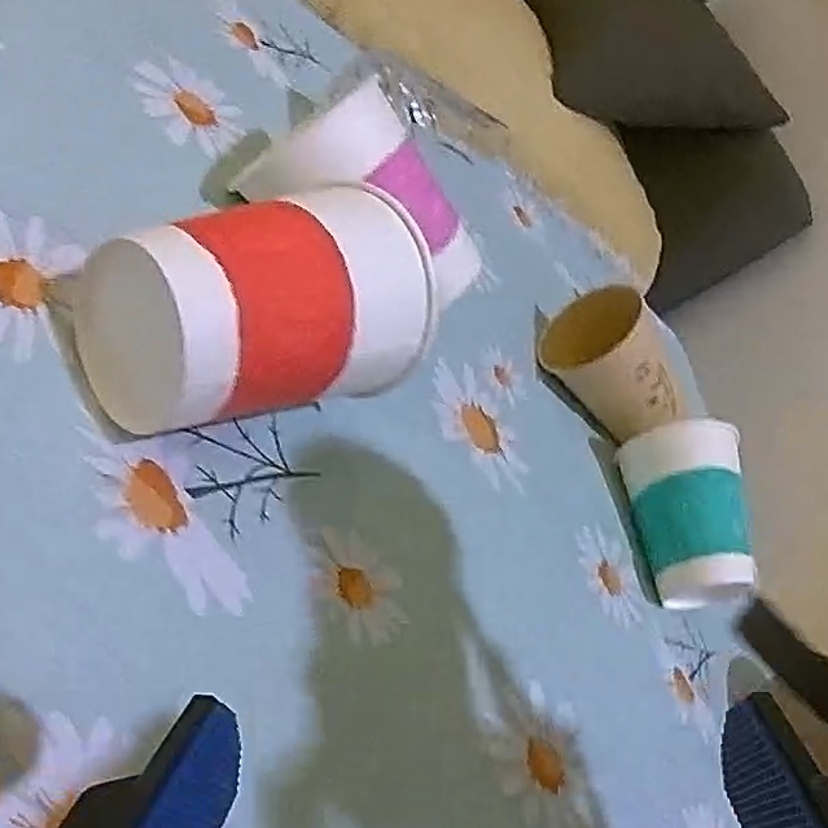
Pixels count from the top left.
**If the tan cup at (600, 345) were slid sideways to the nearer side edge of the photo, which edge would it reach, right or left?
(1) left
(2) right**
2

**If I poke the tan cup at (600, 345) on its left side, will it slide toward the centre of the photo?
(1) no
(2) yes**
1

